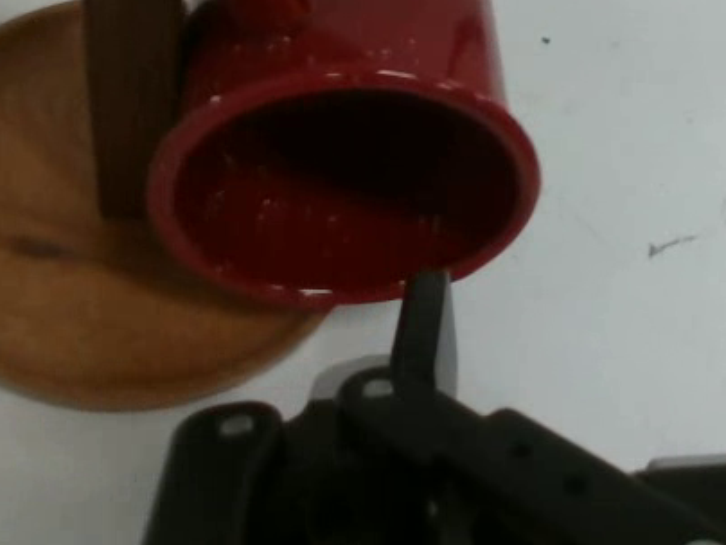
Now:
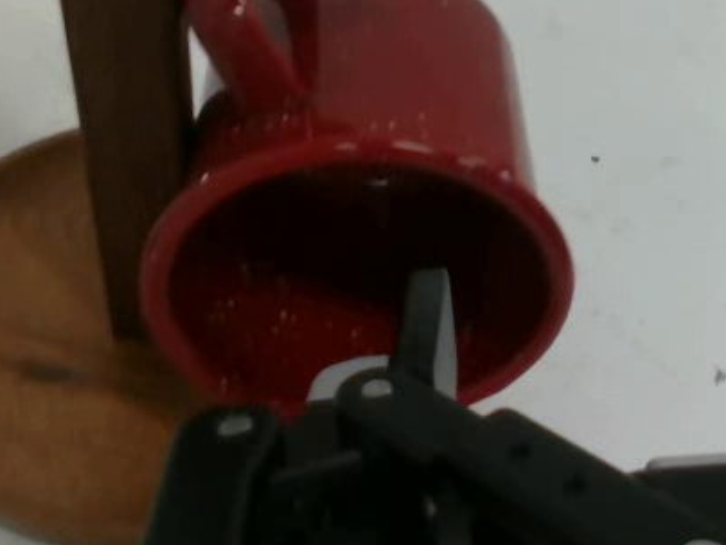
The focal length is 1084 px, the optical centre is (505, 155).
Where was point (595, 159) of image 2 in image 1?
[546, 40]
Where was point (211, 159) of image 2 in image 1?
[213, 74]
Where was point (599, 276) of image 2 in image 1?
[547, 157]
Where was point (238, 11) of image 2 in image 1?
out of view
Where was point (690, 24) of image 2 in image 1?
out of view
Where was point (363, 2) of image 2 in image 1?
out of view
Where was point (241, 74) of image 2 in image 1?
out of view
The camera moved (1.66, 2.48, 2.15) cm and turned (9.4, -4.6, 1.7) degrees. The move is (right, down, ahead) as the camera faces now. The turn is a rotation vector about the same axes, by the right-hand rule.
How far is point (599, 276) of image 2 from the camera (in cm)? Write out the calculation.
In image 1: (547, 157)
Lens distortion: small
Without the rotation = (547, 157) rotated by (-9.4, 4.6, -1.7) degrees = (639, 335)
Disparity in y = 335 − 276 = 59 px
Pixels from centre = 335 − 155 = 180 px
Depth = (focal length × move down − pixels from centre × move ahead) / disparity = (1084 × 2.48 − 180 × 2.15) / 59 = (2688.32 − 387) / 59 = 2301.32 / 59 = 39.0 cm
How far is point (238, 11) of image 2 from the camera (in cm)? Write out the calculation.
In image 1: out of view, so can't triangulate
Depth ≈ 22.6 cm
